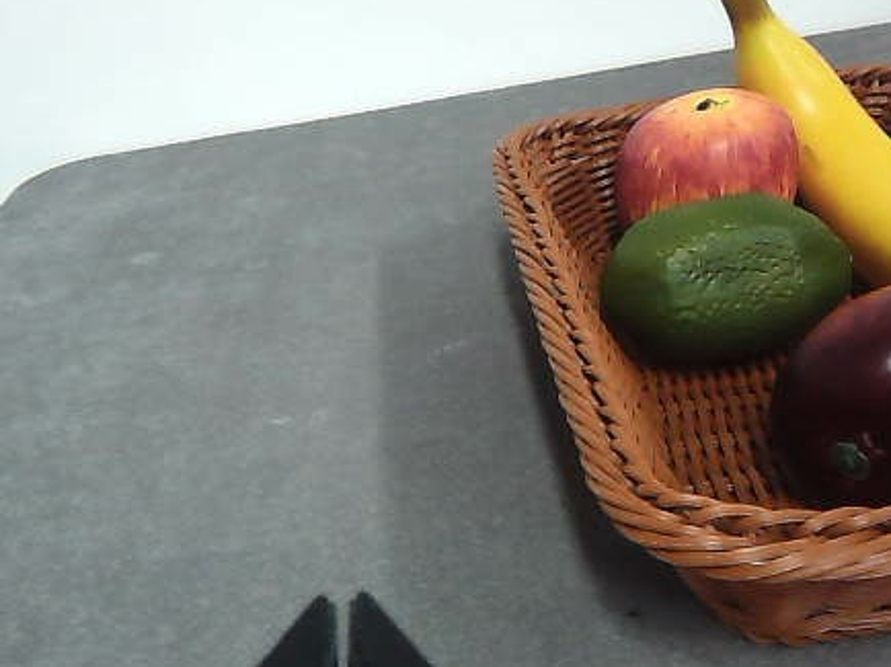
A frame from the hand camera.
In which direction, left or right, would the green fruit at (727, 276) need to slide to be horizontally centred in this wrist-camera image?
left
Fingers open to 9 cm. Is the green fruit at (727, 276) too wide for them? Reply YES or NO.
NO.
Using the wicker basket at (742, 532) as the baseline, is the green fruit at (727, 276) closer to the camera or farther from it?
farther
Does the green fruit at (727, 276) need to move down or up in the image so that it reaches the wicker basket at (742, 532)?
down
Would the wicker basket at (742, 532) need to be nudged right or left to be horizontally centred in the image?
left
